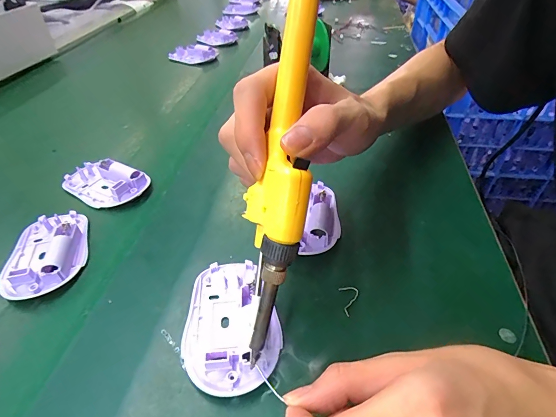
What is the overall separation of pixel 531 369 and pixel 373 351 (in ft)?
0.273

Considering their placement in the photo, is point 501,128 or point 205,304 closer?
point 205,304

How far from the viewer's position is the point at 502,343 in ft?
0.747

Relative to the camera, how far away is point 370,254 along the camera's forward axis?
0.922 feet

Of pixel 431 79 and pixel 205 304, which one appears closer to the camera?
pixel 205 304

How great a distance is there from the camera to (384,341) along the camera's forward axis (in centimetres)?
23.0

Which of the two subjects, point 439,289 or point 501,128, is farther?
point 501,128

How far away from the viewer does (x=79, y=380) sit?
212mm

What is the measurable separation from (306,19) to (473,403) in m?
0.193

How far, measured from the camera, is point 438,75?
1.208ft

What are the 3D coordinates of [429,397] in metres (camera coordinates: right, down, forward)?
(0.058, 0.072, 0.133)

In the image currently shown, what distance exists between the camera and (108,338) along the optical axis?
0.770 feet

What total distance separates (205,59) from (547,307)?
601 millimetres

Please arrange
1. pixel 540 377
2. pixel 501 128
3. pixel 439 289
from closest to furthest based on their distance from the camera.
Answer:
1. pixel 540 377
2. pixel 439 289
3. pixel 501 128

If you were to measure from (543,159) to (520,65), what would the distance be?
42.3cm

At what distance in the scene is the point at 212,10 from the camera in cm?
137.8

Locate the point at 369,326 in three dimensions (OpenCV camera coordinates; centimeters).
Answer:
(6.2, 8.0, 23.9)

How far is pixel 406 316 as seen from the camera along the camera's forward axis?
0.801 feet

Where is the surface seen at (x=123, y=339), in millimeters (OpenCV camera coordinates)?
(-105, 89, 237)

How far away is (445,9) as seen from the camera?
25.19 inches

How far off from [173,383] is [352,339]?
11.6cm

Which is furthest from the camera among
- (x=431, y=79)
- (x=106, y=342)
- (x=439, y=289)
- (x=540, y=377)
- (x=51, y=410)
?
(x=431, y=79)
